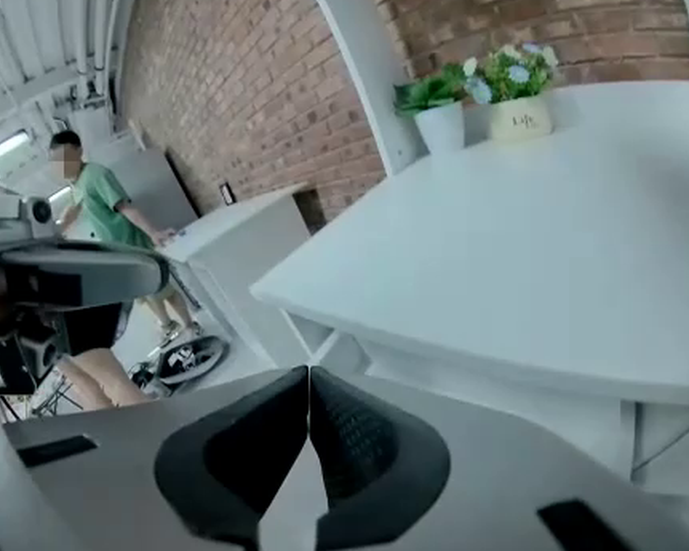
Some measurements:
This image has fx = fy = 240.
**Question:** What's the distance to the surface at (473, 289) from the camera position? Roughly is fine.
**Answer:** Depth: 15 centimetres.

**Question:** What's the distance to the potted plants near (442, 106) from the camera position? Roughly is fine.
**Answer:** Depth: 39 centimetres.

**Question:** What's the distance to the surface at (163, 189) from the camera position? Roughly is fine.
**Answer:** Depth: 167 centimetres.

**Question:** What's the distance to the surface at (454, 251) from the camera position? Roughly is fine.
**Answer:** Depth: 19 centimetres.

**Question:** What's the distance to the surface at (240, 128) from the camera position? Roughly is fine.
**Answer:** Depth: 102 centimetres.

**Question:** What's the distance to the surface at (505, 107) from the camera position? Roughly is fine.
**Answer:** Depth: 36 centimetres.

